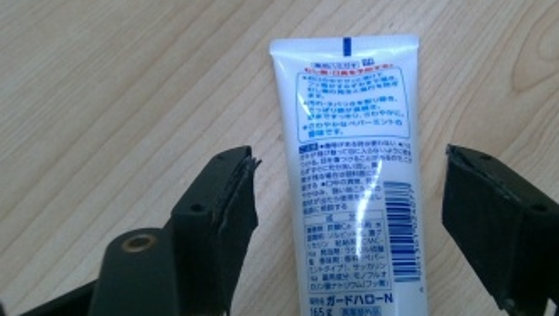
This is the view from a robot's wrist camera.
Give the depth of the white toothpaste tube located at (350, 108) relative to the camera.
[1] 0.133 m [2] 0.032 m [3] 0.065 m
[1]
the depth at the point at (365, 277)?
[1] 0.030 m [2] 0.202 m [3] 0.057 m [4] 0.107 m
[4]
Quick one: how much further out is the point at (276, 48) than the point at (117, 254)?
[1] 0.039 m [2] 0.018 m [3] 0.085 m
[3]
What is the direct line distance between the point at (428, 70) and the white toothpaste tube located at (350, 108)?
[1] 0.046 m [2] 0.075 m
[1]
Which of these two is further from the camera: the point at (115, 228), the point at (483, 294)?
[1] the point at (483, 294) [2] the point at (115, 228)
[2]
